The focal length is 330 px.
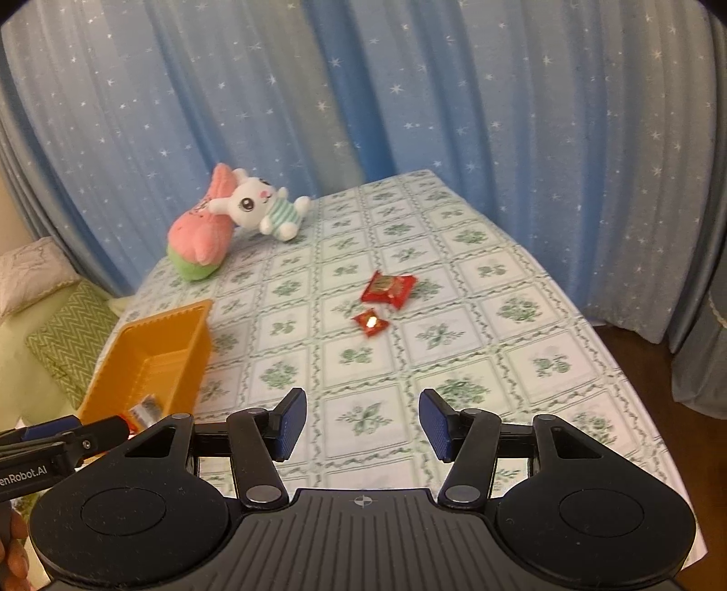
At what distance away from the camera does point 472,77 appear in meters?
0.662

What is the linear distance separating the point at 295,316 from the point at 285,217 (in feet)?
0.860

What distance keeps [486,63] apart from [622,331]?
1.145 metres

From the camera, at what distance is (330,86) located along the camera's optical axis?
651mm

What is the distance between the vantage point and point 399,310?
0.439 metres

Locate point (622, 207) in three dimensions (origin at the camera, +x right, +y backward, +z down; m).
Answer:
(0.839, -0.820, -0.348)

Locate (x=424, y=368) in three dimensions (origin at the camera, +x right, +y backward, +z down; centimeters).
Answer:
(6.7, -36.1, 5.8)

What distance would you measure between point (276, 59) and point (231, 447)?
86.8cm

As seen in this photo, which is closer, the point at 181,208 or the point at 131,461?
the point at 131,461

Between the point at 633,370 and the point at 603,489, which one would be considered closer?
the point at 603,489

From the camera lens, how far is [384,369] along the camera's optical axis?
1.228ft

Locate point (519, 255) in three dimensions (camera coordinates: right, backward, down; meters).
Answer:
(0.228, -0.453, -0.086)

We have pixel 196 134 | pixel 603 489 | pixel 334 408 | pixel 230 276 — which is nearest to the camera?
pixel 603 489

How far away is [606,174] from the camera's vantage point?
0.761 metres

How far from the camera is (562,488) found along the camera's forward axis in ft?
0.172

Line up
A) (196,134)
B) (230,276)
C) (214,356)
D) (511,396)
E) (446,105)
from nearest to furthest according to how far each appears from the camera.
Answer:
(511,396) < (214,356) < (230,276) < (446,105) < (196,134)

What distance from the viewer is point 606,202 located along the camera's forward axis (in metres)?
0.821

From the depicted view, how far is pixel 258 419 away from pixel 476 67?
88.1cm

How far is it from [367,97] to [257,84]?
296 mm

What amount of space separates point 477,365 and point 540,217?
2.375 ft

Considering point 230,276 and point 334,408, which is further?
point 230,276

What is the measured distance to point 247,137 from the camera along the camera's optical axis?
0.812 m

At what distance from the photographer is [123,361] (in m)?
0.467
